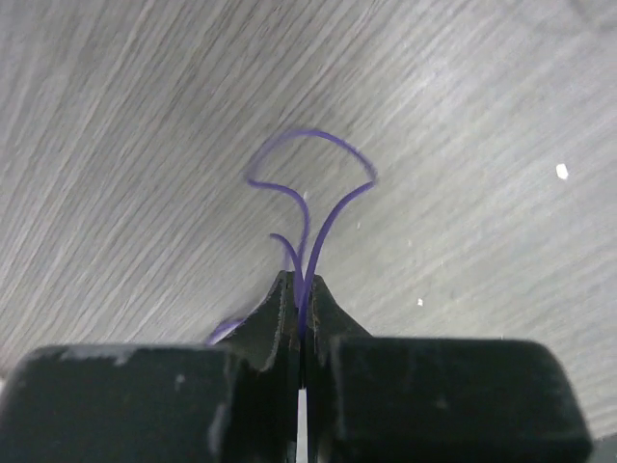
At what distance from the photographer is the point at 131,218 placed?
0.163 metres

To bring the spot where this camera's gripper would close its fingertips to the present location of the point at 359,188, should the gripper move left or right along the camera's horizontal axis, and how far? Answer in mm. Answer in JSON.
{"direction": "right", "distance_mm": 23}

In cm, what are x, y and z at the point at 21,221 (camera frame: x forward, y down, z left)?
(16.7, -0.5, 12.8)

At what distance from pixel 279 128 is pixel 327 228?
0.045m

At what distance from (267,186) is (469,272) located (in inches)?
3.78

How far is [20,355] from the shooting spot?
225 millimetres

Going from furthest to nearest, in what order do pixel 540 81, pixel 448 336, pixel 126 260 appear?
pixel 448 336
pixel 126 260
pixel 540 81

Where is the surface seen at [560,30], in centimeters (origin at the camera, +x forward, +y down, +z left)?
(11.3, -6.1, -7.6)

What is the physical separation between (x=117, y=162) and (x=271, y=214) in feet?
0.209

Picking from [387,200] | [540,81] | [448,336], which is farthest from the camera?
[448,336]

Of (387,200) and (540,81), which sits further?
(387,200)

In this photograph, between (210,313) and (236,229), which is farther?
(210,313)

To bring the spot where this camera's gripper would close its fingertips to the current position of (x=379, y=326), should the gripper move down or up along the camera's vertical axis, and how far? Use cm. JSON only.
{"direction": "down", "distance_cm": 2.9}

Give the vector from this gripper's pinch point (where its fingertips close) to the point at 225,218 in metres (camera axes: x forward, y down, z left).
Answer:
(0.010, -0.025, 0.032)

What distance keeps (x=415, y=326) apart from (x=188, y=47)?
0.156 metres

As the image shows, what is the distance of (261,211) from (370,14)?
0.081 meters

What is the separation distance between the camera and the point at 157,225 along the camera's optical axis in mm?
164

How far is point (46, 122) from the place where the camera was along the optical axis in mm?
140

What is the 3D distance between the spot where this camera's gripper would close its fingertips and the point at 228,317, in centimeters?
6.4

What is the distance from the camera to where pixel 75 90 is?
0.435ft

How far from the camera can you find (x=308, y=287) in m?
0.121

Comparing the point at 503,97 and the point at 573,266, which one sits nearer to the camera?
the point at 503,97

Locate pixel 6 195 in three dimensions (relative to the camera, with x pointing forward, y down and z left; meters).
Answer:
(0.160, -0.016, 0.129)

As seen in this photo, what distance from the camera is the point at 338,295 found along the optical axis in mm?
180

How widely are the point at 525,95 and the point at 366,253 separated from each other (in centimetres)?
8.3

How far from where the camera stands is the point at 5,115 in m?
0.139

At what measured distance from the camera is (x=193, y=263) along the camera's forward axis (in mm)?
175
